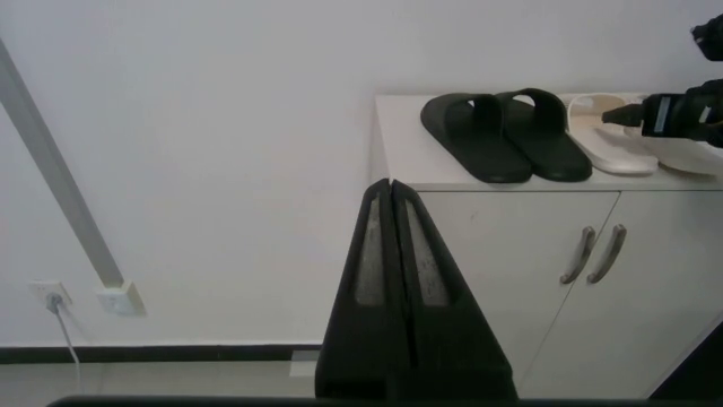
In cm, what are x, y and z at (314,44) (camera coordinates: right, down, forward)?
(-6.7, -24.7, 55.1)

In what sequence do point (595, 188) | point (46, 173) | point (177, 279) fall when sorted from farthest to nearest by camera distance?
point (177, 279) > point (46, 173) > point (595, 188)

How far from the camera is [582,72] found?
0.596 meters

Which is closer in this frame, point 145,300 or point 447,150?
point 447,150

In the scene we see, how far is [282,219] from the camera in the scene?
72.5 centimetres

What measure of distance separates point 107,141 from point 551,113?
0.689m

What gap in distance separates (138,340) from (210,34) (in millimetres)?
783

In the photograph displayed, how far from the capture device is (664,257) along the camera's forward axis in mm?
447

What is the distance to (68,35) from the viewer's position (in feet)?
1.735

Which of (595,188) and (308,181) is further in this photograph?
(308,181)

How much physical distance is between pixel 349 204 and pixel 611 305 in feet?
1.460

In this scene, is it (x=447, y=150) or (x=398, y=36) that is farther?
(x=398, y=36)

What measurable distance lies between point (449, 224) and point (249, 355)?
0.776 meters

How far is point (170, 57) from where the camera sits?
550 mm

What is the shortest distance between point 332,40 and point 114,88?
1.153 ft

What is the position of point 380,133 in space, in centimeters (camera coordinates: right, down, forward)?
(2.7, -9.4, 46.3)

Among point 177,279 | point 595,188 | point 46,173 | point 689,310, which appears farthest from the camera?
point 177,279

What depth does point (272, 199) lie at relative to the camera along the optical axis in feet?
2.288

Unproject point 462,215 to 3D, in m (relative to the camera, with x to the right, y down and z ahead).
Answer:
(0.109, 0.008, 0.385)

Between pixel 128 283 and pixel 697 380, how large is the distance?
3.560 ft

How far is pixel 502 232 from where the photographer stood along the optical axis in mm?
404

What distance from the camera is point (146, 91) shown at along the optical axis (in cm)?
57.5

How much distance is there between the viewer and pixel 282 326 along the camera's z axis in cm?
91.0
